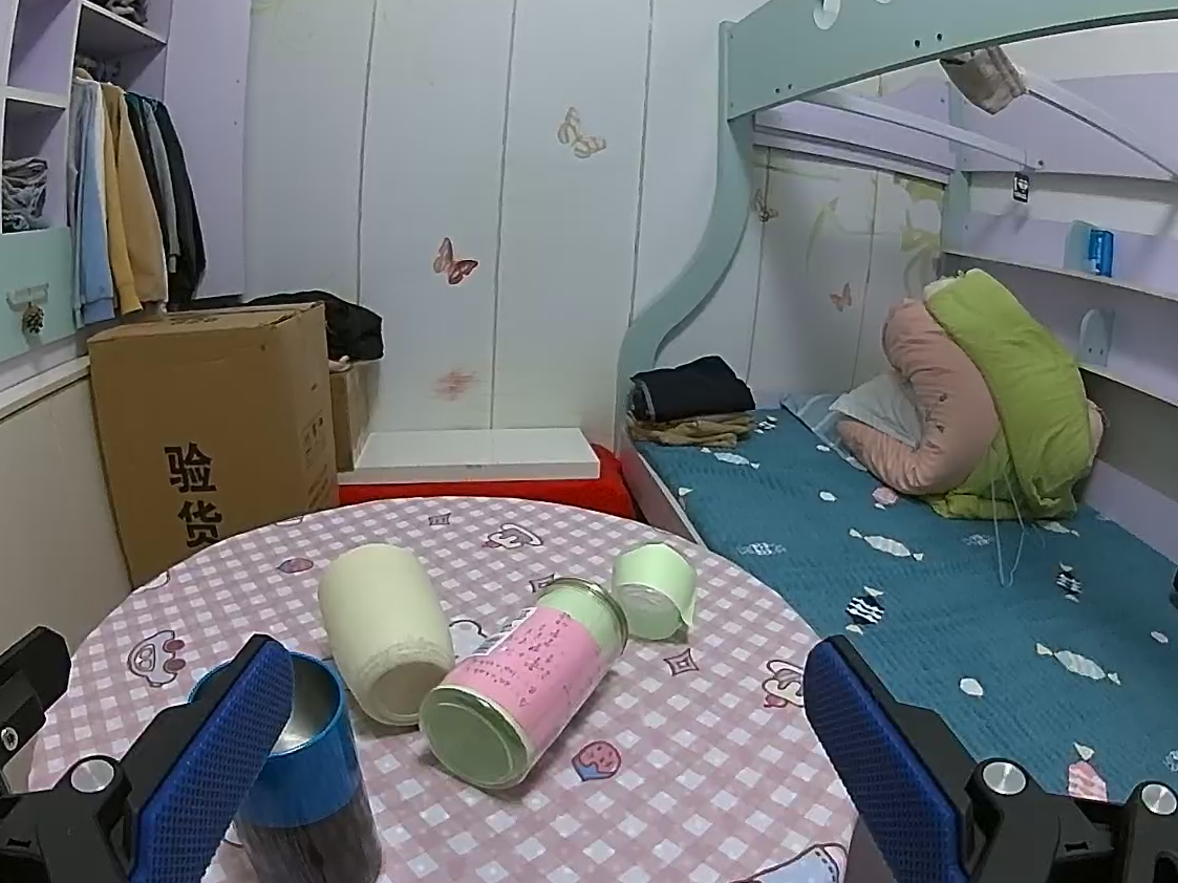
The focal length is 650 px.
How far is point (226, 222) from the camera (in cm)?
156.6
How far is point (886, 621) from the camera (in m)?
0.946
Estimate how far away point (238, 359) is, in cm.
106.9
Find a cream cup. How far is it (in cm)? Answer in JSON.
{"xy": [385, 629], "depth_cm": 35.3}
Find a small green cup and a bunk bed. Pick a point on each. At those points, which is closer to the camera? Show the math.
Small green cup: at (656, 590), depth ≈ 43.9 cm
Bunk bed: at (966, 582), depth ≈ 104.4 cm
Compare the depths: 43.9 < 104.4
Closer: small green cup
